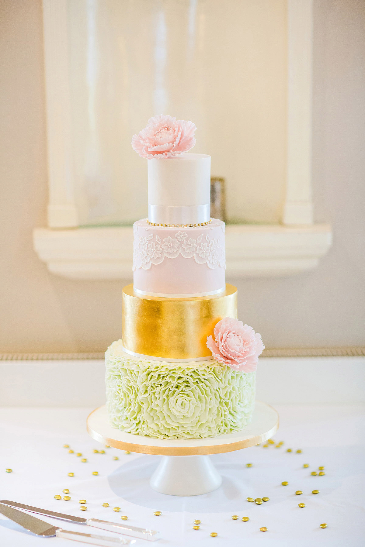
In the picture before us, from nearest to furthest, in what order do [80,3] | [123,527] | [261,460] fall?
[123,527] → [261,460] → [80,3]

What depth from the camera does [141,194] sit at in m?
2.02

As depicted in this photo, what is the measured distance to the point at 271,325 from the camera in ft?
6.72

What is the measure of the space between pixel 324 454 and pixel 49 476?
773 mm

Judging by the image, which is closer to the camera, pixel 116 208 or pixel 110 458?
pixel 110 458

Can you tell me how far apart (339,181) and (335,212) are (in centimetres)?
11

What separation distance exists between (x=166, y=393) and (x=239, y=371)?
0.18 m

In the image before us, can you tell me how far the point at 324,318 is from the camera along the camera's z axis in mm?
2051

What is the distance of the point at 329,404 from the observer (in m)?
1.94

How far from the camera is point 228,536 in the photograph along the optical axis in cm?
115

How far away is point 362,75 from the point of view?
1.90 metres

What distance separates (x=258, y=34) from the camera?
6.24ft

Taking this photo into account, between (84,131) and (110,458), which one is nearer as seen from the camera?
(110,458)

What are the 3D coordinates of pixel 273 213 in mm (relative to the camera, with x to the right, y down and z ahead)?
(340, -225, 2018)

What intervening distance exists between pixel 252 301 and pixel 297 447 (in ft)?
1.97

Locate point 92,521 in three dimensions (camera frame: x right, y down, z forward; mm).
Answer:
(-194, 536, 1165)

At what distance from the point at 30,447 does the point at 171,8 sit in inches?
60.5

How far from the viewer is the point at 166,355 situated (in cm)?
123

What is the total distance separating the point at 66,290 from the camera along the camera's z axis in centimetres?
202

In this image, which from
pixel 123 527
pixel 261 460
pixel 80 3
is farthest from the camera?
pixel 80 3

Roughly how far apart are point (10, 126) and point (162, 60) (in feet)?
1.95

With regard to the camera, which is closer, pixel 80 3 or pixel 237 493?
pixel 237 493

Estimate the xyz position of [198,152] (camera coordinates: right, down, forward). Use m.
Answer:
(0.06, -0.45, 1.98)
